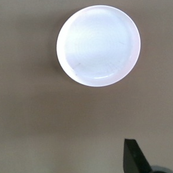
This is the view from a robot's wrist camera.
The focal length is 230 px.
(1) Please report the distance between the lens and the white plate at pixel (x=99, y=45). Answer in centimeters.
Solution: The camera is 51.5cm from the white plate at pixel (x=99, y=45).
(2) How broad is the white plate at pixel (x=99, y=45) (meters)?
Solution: roughly 0.186m
